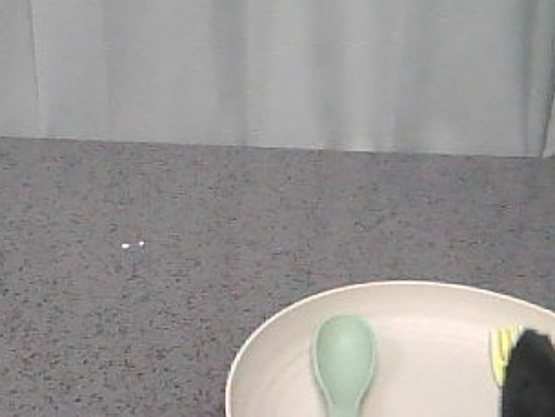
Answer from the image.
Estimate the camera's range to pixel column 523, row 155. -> 78.9 centimetres
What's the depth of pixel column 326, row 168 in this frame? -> 75.4 centimetres
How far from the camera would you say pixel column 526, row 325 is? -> 52.3 centimetres
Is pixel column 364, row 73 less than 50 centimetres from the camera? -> no
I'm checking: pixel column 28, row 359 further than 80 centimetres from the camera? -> no
